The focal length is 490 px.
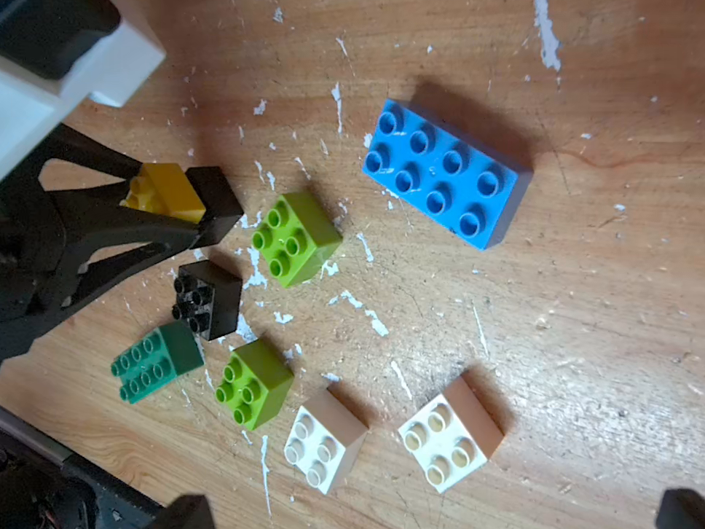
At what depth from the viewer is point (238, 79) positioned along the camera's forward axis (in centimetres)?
27.6

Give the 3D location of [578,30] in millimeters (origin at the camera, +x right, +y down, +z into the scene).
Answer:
(82, -79, 163)

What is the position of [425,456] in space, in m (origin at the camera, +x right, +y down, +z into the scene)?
(0.033, 0.078, 0.217)

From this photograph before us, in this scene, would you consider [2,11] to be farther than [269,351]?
No

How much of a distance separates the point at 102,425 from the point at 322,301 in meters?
0.269

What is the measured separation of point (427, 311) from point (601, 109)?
0.362 feet

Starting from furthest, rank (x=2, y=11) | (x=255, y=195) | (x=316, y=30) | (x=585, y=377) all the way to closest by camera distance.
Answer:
(x=255, y=195) > (x=316, y=30) > (x=585, y=377) > (x=2, y=11)

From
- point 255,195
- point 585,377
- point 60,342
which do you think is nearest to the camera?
point 585,377

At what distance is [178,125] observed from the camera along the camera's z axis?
0.314 metres

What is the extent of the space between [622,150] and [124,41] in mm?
180

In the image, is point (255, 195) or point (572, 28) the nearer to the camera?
point (572, 28)

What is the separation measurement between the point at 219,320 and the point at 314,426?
0.281 feet

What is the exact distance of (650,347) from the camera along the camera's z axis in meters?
0.166

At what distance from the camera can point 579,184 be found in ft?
0.566

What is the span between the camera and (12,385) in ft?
1.755

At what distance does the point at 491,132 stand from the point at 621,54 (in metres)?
0.055

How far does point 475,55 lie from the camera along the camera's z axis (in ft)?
0.621

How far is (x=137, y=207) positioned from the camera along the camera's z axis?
0.277 meters

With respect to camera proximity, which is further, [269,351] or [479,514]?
[269,351]

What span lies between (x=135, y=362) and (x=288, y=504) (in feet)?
0.426

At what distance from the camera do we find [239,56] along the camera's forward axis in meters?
0.272

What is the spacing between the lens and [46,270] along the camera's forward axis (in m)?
0.214

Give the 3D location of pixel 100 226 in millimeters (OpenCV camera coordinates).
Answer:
(-105, -16, 232)
